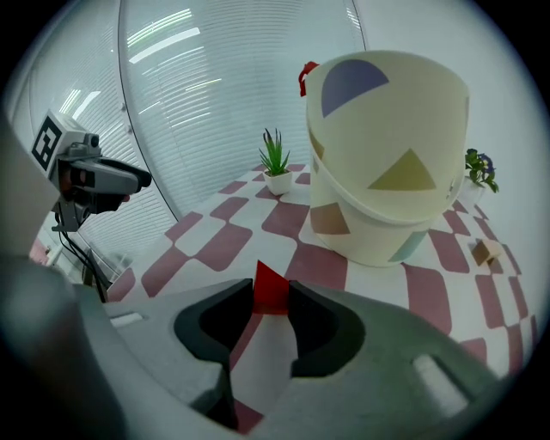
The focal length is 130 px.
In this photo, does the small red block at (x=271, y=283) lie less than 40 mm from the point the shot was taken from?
no

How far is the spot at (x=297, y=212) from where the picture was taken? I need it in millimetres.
227 mm

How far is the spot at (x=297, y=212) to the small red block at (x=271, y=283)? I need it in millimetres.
150 mm

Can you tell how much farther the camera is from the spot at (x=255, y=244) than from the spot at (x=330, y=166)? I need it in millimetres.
76 mm

